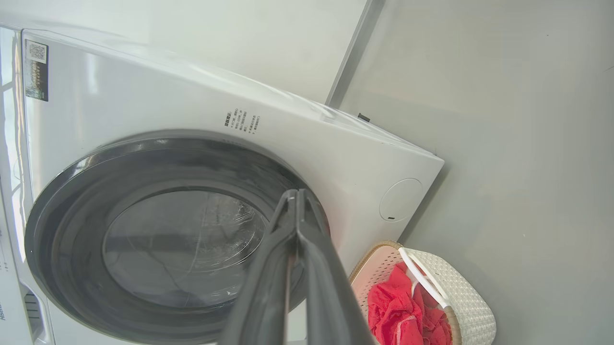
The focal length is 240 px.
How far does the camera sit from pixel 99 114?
304 mm

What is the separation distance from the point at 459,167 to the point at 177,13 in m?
0.906

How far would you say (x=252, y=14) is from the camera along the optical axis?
760 mm

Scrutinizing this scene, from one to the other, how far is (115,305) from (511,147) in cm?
79.2

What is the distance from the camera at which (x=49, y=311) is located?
0.425 metres

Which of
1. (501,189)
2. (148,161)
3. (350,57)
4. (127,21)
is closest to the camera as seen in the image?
(148,161)

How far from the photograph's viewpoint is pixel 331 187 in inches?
17.97

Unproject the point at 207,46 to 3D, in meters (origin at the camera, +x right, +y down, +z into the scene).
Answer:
(-0.327, -0.480, 0.770)

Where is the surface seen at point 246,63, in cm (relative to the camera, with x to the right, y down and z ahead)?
(-21.1, -44.9, 82.3)

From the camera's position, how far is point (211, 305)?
1.716 feet

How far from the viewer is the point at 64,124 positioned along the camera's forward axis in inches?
11.66

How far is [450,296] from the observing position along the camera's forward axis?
356 millimetres

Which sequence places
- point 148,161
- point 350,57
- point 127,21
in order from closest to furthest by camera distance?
point 148,161 < point 127,21 < point 350,57

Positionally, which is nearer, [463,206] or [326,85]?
[463,206]

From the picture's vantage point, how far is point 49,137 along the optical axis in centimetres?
29.7

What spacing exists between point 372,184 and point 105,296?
0.550m

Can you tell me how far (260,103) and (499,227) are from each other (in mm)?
460

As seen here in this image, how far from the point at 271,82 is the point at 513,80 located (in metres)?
0.714

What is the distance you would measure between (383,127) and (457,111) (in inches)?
9.60

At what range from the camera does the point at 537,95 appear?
388 millimetres

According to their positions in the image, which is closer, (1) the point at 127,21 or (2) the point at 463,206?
(2) the point at 463,206

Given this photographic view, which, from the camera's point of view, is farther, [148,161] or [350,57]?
[350,57]

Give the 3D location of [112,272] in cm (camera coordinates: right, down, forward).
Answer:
(-34.8, 14.6, 41.3)
